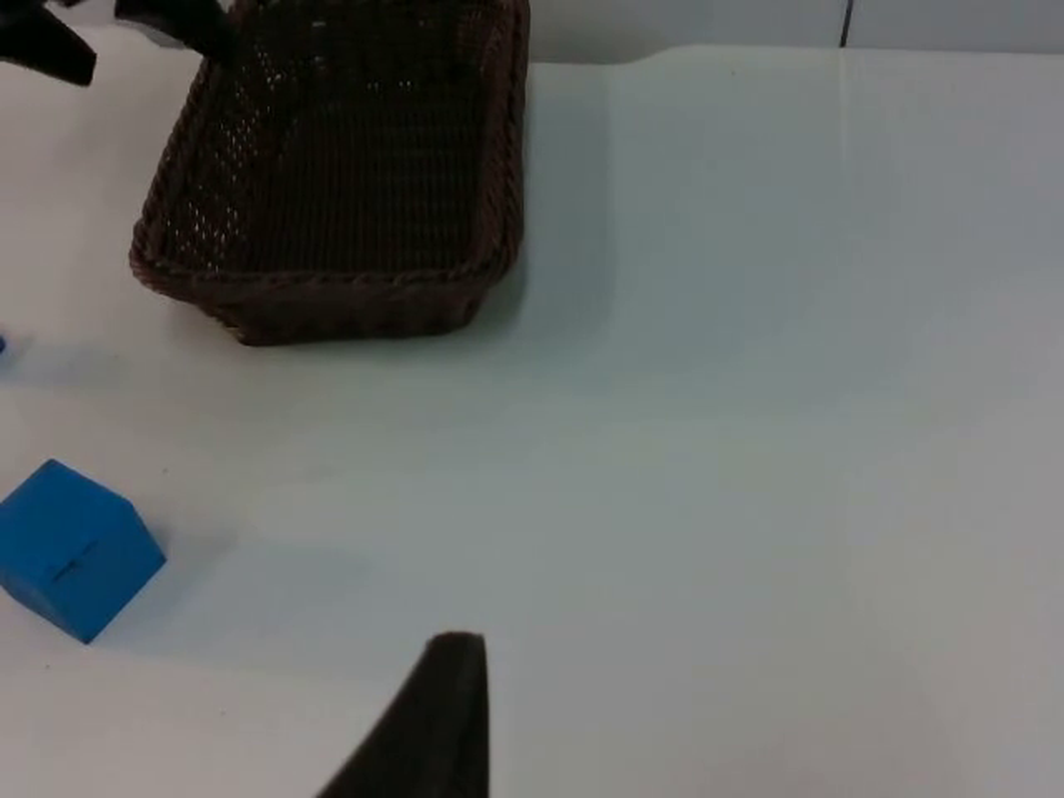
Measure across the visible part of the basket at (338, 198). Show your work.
Actual span ≈ 19.3 cm
Edge pixels: (157, 172), (521, 172)
Span in pixels = 521 - 157 = 364 px
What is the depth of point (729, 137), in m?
0.66
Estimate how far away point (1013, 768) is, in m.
0.39
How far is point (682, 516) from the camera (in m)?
0.47
